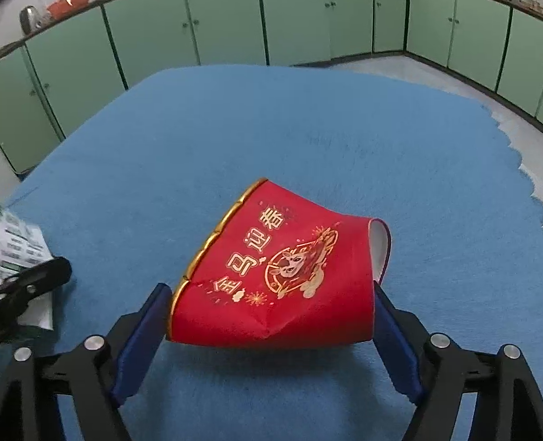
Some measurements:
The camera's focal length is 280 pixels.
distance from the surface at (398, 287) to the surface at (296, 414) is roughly 0.084 meters
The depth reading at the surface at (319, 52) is 1.592 meters.
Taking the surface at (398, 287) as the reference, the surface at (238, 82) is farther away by 0.204 meters.
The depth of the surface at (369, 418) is 0.096 meters.
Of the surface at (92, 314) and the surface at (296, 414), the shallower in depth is the surface at (296, 414).
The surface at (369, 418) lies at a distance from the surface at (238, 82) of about 0.379 meters.
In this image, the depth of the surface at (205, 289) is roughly 0.114 meters.
